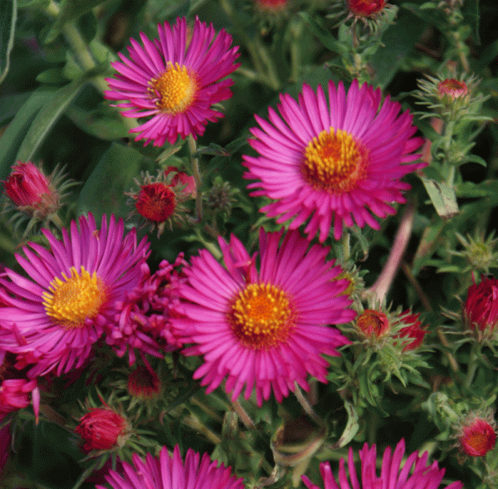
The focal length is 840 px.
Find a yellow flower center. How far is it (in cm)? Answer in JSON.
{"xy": [75, 298], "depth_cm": 18.2}
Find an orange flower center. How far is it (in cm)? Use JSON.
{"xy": [261, 316], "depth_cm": 17.1}
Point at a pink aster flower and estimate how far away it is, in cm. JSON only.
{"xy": [262, 315], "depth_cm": 17.1}
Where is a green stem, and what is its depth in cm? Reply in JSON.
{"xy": [196, 178], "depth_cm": 19.1}
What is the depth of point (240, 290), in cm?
18.0
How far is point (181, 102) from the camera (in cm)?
19.3
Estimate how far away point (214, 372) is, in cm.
16.2
